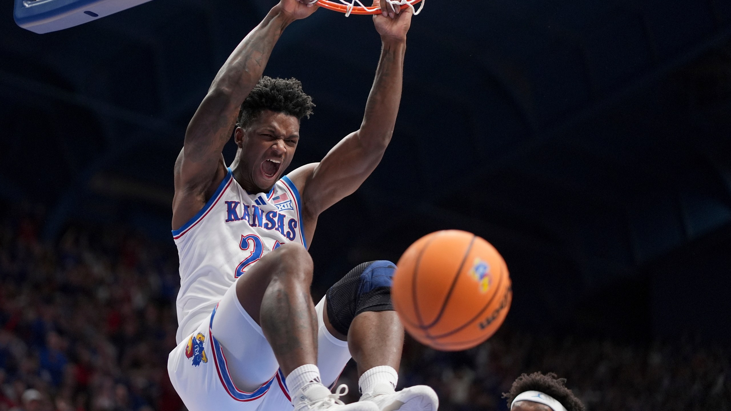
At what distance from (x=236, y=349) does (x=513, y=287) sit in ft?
63.4

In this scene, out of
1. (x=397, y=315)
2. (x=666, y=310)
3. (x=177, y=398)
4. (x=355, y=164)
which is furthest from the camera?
(x=666, y=310)

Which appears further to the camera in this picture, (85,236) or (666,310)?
(666,310)

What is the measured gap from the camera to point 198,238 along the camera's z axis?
12.6 ft

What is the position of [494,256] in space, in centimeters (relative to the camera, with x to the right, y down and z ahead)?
(52, 20, 299)

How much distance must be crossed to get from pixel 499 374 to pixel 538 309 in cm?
495

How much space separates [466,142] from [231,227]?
12606 mm

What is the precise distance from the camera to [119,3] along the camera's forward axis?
4.24 meters

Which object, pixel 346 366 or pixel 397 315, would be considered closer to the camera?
pixel 397 315

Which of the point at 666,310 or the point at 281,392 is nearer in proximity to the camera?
the point at 281,392

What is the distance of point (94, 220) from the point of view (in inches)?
655

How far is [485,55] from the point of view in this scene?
555 inches

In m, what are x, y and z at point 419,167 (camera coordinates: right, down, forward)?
(1.19, -0.86, 16.70)

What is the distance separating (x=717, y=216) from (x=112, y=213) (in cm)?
1489

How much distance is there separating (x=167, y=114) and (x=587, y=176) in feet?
33.4

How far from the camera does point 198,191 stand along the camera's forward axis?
12.6ft

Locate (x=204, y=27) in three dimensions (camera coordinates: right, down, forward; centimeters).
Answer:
(-267, -296, 1245)

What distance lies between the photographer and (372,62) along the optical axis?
533 inches

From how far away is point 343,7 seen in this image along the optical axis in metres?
4.41

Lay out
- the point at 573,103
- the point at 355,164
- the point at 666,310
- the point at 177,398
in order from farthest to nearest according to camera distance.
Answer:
the point at 666,310 > the point at 573,103 > the point at 177,398 > the point at 355,164

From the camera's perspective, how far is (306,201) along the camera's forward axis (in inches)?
169

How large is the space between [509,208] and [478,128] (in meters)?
3.93

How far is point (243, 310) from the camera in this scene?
130 inches
